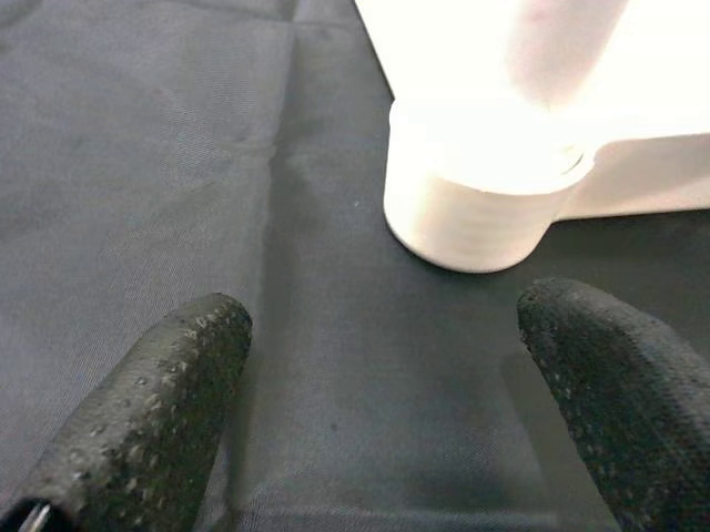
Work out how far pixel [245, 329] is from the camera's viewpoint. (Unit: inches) 3.7 in
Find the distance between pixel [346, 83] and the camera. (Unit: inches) 9.0 in
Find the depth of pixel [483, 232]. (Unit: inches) 5.3 in
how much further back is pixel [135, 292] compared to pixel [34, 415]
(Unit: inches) 1.0 in
